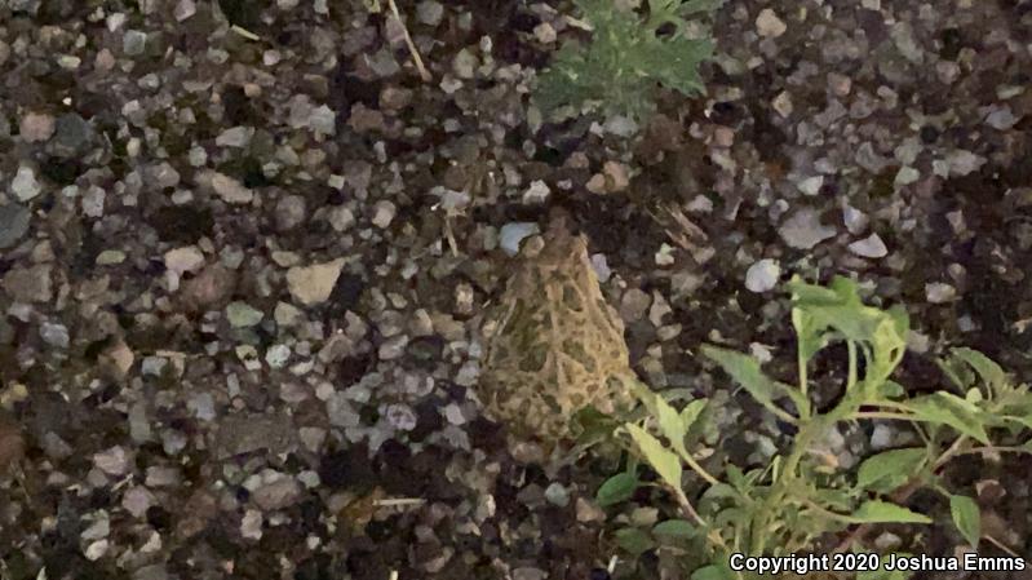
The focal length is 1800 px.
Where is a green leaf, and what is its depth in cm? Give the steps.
Pixel: (949, 414)
Edges: (902, 403), (988, 435)
Size in the image = sqrt((988 - 902)^2 + (435 - 403)^2) = 92 px
True size ≈ 2.9 cm
Depth = focal length * true size / size in the image = 1800 * 2.9 / 92 = 56.7 cm
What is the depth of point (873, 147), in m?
0.773
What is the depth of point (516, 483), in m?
0.698
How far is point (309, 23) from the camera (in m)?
0.780
